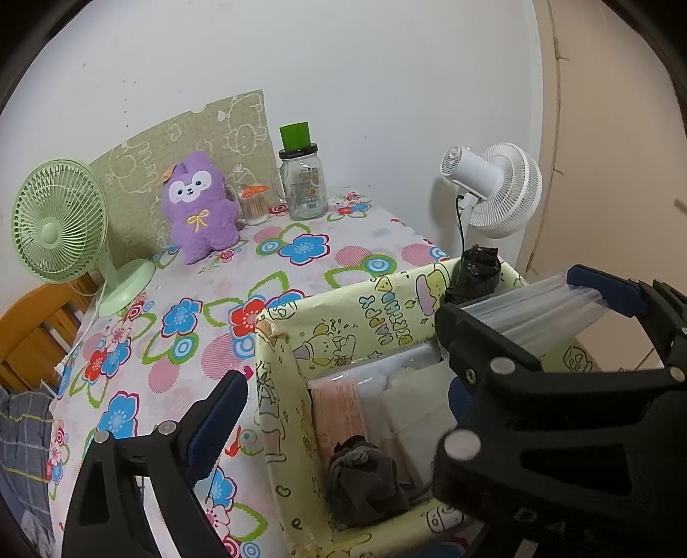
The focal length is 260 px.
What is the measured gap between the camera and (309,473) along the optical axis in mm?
119

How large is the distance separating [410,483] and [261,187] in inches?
19.39

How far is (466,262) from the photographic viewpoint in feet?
0.536

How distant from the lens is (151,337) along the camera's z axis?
11.93 inches

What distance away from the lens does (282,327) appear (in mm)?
176

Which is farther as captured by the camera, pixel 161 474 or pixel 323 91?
pixel 323 91

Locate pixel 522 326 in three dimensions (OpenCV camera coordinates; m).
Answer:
(0.091, 0.014, 0.115)

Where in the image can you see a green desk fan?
(59, 219)

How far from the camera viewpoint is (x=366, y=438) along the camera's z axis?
7.03 inches

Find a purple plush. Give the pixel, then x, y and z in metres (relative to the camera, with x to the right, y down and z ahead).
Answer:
(199, 206), at (-0.265, -0.168, 0.402)

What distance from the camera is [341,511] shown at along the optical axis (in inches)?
4.61

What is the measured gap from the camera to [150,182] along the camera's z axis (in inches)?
16.25

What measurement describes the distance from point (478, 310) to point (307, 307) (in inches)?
4.15

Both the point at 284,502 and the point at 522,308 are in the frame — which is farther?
the point at 522,308

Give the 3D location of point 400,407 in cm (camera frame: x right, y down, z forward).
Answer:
(3.7, 7.2, 16.6)

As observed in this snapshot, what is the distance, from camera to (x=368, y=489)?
0.115 metres

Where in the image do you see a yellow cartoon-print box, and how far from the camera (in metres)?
(278,386), 0.145 metres

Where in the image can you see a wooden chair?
[38,335]

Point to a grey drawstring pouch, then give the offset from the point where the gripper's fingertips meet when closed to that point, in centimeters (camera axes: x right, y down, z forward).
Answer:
[360,481], offset (0.8, 6.5, -1.1)

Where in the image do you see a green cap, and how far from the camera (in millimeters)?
[295, 136], 389 millimeters

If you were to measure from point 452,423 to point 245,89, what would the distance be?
633 mm

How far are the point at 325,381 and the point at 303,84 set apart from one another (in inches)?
22.91

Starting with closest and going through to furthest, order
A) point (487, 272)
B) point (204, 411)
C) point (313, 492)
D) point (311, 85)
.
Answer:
point (204, 411)
point (313, 492)
point (487, 272)
point (311, 85)
